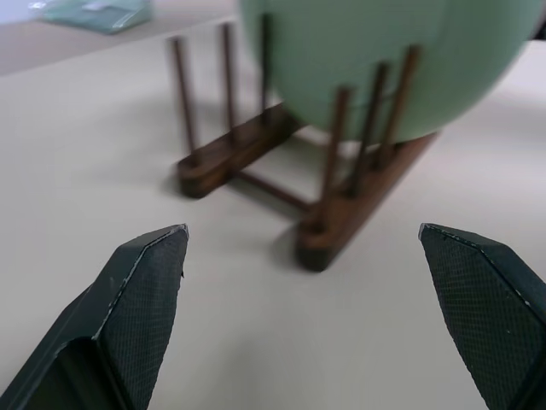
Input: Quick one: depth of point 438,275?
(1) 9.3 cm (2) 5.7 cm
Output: 1
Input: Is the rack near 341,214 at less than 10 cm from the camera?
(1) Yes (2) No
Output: 2
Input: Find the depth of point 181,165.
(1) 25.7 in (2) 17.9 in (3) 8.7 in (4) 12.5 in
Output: 3
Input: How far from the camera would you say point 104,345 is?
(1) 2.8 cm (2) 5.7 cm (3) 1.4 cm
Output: 2
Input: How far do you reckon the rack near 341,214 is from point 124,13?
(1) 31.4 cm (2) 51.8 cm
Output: 2
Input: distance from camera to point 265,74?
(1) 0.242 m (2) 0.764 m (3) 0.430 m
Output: 1
